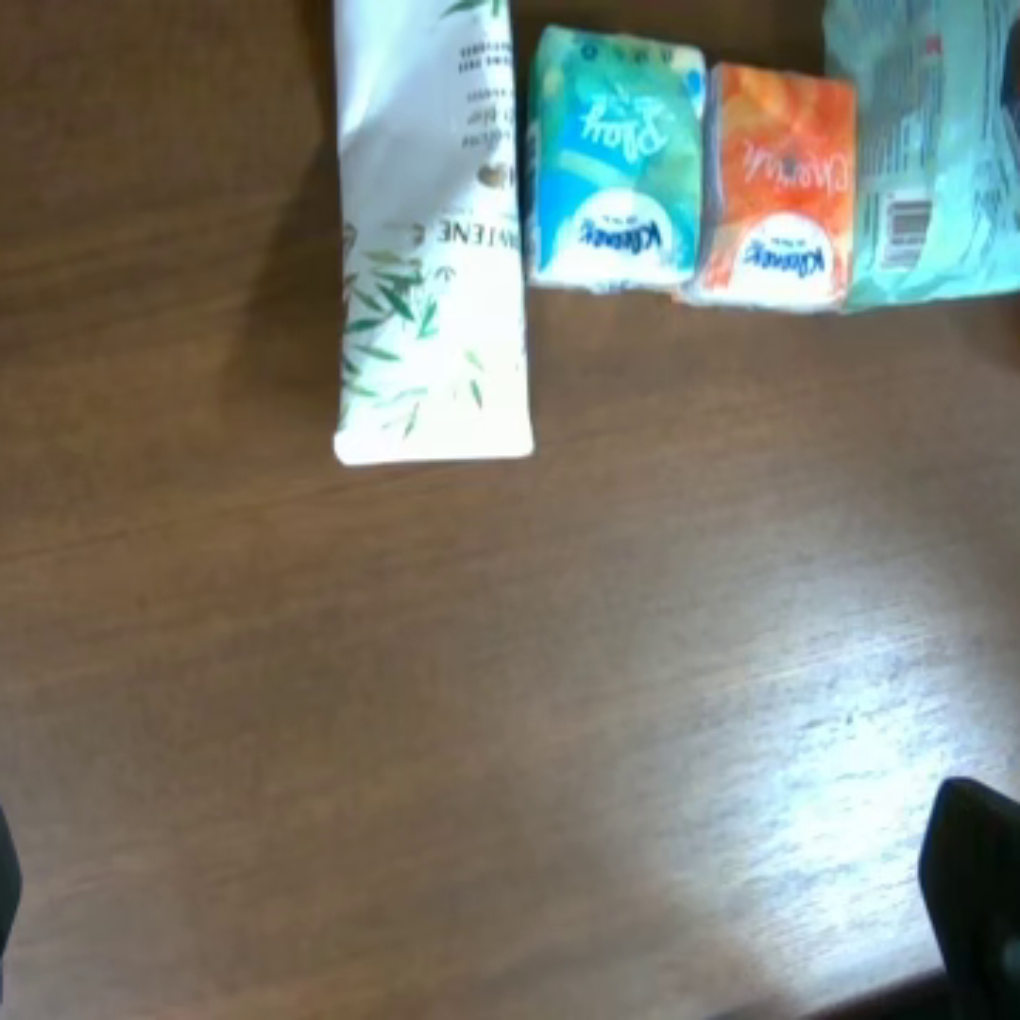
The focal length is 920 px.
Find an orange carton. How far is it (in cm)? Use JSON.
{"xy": [777, 114], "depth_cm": 29.4}
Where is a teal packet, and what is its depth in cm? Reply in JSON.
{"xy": [947, 245], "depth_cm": 30.7}
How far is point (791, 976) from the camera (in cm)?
36.1
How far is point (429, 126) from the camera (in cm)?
26.7
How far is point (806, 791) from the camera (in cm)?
35.4
